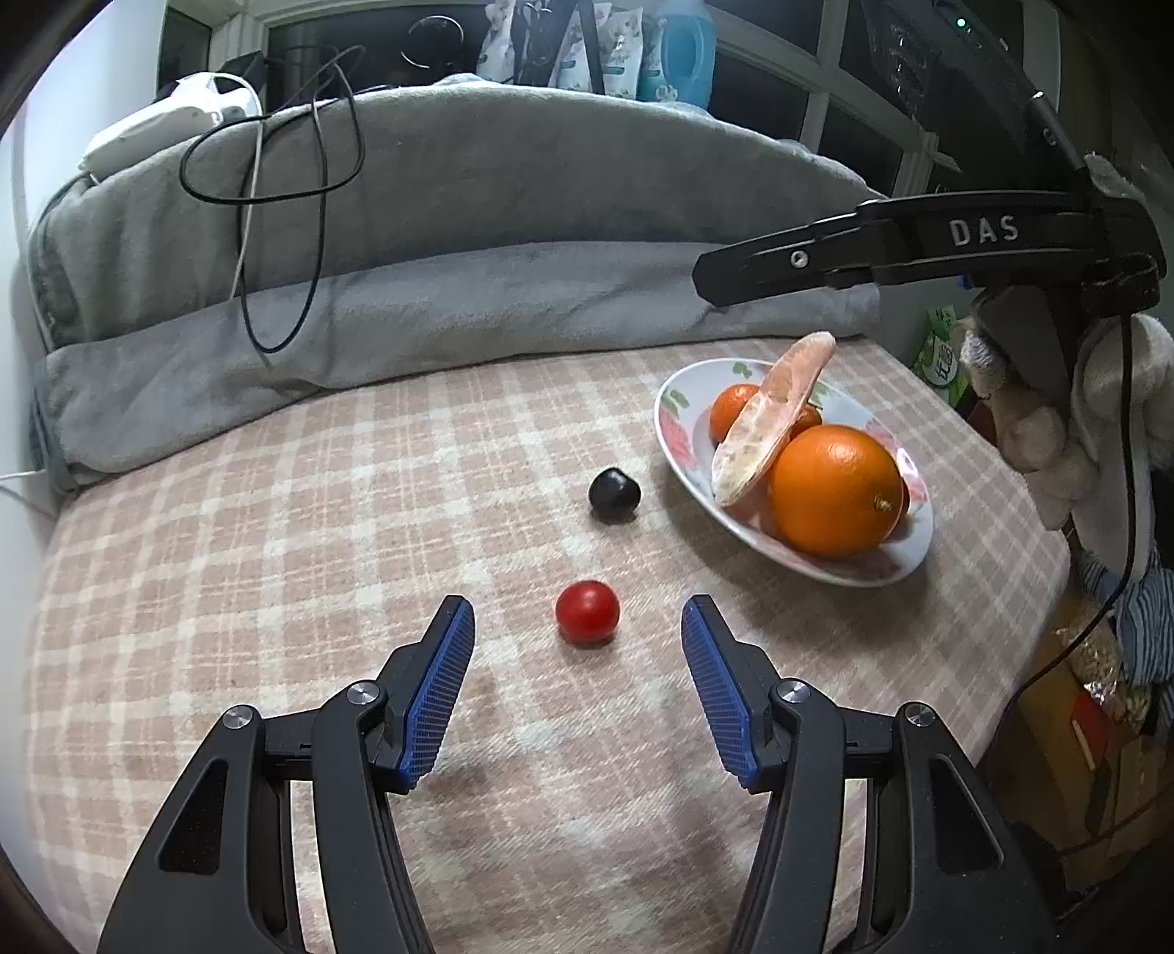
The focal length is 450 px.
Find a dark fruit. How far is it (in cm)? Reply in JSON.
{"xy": [615, 494], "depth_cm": 21.1}
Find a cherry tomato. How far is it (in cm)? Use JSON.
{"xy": [588, 611], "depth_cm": 16.4}
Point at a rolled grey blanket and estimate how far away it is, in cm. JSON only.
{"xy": [441, 323], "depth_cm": 27.0}
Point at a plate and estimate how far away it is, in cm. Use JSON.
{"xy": [678, 412], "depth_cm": 24.5}
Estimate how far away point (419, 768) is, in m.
0.07
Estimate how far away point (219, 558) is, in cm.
17.2
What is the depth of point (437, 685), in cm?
8.6
